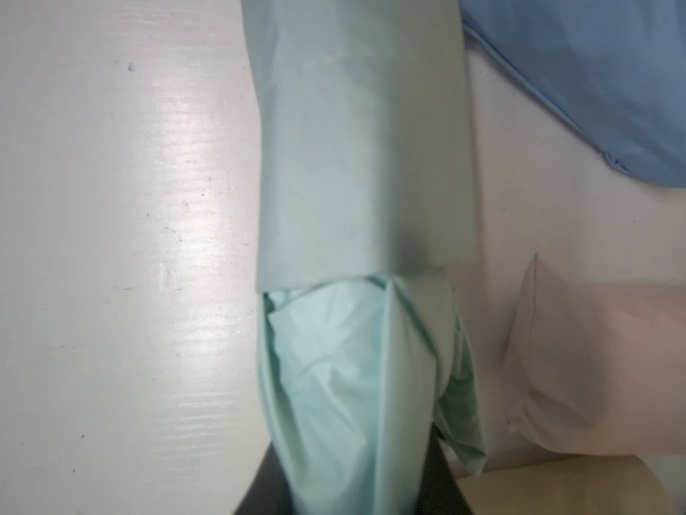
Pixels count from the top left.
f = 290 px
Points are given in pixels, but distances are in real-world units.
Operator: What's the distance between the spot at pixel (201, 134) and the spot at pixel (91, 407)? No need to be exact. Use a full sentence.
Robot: Going straight from the spot at pixel (201, 134) to the spot at pixel (91, 407) covers 13 cm.
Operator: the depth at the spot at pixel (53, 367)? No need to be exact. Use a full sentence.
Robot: The camera is separated from the spot at pixel (53, 367) by 14 cm.
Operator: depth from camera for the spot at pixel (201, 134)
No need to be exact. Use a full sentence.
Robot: The camera is separated from the spot at pixel (201, 134) by 13 cm.
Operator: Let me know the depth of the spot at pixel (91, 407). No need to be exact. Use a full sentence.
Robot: The distance between the camera and the spot at pixel (91, 407) comes out to 14 cm.
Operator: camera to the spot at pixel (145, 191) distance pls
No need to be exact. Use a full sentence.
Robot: Relative to the camera, the spot at pixel (145, 191) sits at a depth of 13 cm.
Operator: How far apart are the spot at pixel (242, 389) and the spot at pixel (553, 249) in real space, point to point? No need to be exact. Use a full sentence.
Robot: distance from the spot at pixel (242, 389) to the spot at pixel (553, 249) is roughly 17 cm
